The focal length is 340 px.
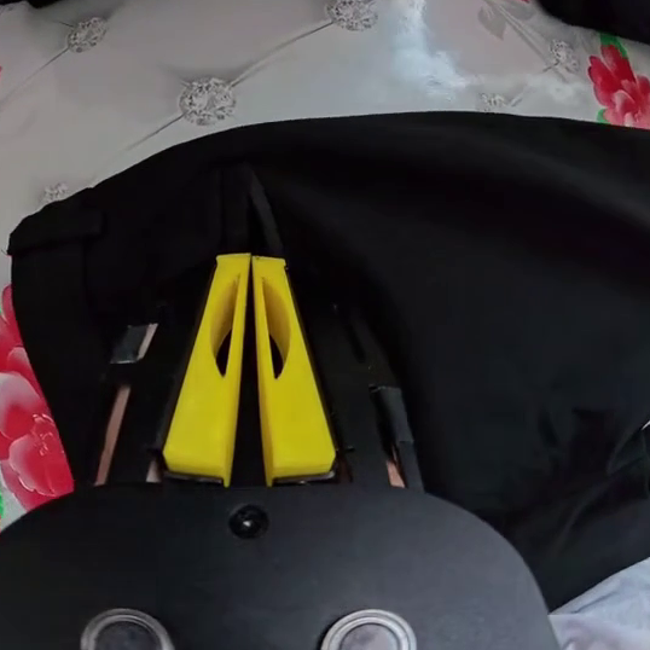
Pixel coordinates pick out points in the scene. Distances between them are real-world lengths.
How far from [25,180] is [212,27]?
16.8cm

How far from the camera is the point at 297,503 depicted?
5.5cm

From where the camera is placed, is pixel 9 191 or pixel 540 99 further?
pixel 540 99

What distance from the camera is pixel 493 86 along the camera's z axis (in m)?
0.191

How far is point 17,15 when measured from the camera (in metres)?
0.120

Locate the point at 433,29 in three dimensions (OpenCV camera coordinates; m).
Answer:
(0.090, -0.201, 0.179)

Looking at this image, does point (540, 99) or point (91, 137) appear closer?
point (91, 137)

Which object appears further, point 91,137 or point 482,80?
point 482,80

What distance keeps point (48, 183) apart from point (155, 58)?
111mm

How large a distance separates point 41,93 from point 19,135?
0.117 feet

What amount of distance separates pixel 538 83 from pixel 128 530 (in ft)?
1.080

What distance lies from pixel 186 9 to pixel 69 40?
0.096 m

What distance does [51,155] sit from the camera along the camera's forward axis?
0.502 feet

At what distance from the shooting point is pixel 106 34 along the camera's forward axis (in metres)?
0.144

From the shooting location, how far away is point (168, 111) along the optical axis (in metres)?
0.162

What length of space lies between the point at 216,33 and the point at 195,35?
0.050ft

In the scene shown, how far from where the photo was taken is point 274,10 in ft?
0.527

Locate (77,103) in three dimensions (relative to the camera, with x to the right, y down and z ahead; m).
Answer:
(-0.160, -0.142, 0.150)

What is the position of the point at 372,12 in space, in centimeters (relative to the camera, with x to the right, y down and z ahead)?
(4.6, -20.9, 17.1)

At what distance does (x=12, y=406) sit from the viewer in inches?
6.87

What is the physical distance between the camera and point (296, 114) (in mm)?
175
